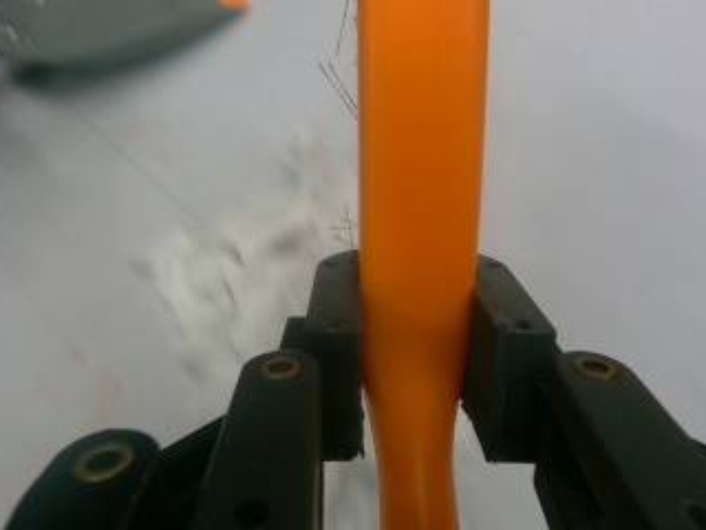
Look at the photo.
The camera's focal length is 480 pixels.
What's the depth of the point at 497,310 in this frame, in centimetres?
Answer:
~8.0cm
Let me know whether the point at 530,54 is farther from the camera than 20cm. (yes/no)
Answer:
Yes
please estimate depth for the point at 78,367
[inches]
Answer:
~9.7in
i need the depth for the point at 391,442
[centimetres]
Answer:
~9.2cm
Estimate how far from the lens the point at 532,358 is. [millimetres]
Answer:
~74mm
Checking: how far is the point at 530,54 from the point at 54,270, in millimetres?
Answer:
~302mm
